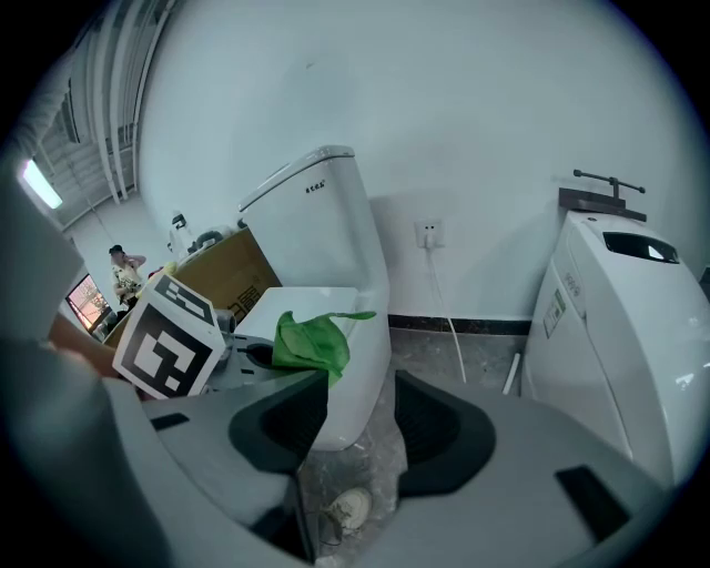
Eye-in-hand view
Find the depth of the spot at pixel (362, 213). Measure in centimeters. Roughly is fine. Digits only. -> 37
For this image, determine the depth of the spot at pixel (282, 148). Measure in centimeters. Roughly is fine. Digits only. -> 47
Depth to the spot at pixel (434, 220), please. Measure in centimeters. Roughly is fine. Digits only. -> 45
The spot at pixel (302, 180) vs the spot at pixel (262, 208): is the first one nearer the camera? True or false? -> true
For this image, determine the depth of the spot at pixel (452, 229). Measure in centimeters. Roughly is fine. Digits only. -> 44
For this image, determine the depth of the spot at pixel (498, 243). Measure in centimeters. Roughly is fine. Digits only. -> 40
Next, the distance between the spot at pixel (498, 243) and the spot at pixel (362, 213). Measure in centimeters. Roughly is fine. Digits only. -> 41
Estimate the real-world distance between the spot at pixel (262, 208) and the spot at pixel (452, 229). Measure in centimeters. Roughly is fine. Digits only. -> 54
